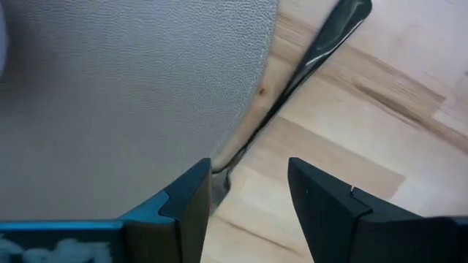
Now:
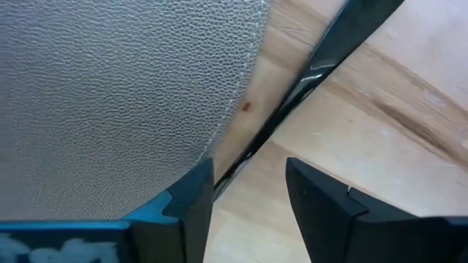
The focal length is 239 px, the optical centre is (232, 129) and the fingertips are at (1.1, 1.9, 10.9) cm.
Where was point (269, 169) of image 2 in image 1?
[281, 138]
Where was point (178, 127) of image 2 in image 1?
[215, 107]
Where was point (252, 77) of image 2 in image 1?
[264, 71]
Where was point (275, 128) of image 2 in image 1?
[281, 107]
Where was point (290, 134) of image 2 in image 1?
[294, 110]
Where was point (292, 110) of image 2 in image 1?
[294, 93]
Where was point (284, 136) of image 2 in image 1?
[289, 112]
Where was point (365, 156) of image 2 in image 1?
[352, 126]
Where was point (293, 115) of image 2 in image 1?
[295, 97]
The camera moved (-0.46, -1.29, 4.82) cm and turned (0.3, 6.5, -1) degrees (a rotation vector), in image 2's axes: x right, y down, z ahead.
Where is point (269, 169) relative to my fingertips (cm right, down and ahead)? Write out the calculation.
In image 1: (281, 138)
Lens distortion: small
Corrected for the turn = (281, 138) rotated by (-0.3, -6.5, 1) degrees = (253, 140)
Shift in y = 140 − 169 = -29 px
Pixels from centre = 140 − 129 = 11 px
Depth = (focal length × move down − pixels from centre × move ahead) ÷ shift = (239 × (-1.29) − 11 × 4.82) ÷ (-29) = (-308.31 − 53.02) ÷ (-29) = -361.33 ÷ (-29) = 12.5 cm
Right of the camera = (x − centre x) × depth ÷ focal length = (269 − 232) × 12.5 ÷ 239 = 1.9 cm
Down from the camera = (y − centre y) × depth ÷ focal length = (169 − 129) × 12.5 ÷ 239 = 2.1 cm
Offset = (right, down, depth) − fingertips = (1.9, 2.1, 12.5) − (1.1, 1.9, 10.9) = (0.8, 0.2, 1.6) cm
Would closing now pinch that exact spot? maybe
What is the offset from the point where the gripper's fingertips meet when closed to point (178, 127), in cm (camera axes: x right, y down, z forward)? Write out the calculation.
In image 1: (215, 107)
Lens distortion: small
Corrected for the turn = (215, 107) rotated by (-0.3, -6.5, 1) degrees = (188, 107)
Shift in y = 107 − 127 = -20 px
Pixels from centre = 107 − 129 = -22 px
Depth = (focal length × move down − pixels from centre × move ahead) ÷ shift = (239 × (-1.29) − (-22) × 4.82) ÷ (-20) = (-308.31 − (-106.04)) ÷ (-20) = -202.27 ÷ (-20) = 10.1 cm
Right of the camera = (x − centre x) × depth ÷ focal length = (178 − 232) × 10.1 ÷ 239 = -2.3 cm
Down from the camera = (y − centre y) × depth ÷ focal length = (127 − 129) × 10.1 ÷ 239 = -0.1 cm
Offset = (right, down, depth) − fingertips = (-2.3, -0.1, 10.1) − (1.1, 1.9, 10.9) = (-3.4, -2.0, -0.8) cm
Would closing now pinch that exact spot? no
